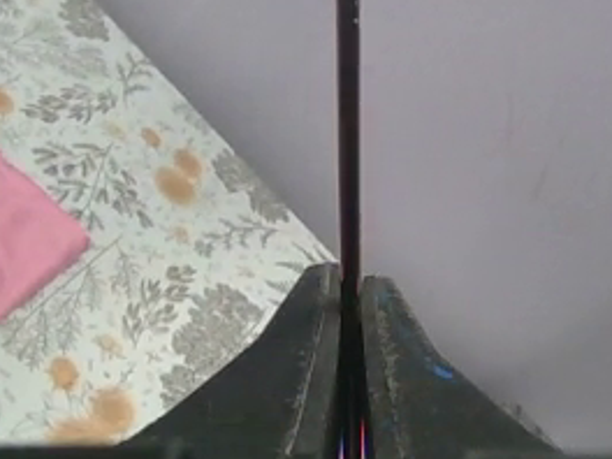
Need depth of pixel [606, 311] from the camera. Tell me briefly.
Depth: 83.8 cm.
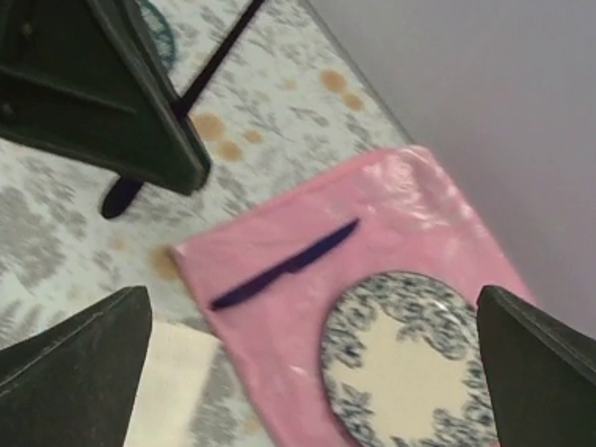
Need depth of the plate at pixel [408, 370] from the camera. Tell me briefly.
Depth: 64.1 cm.
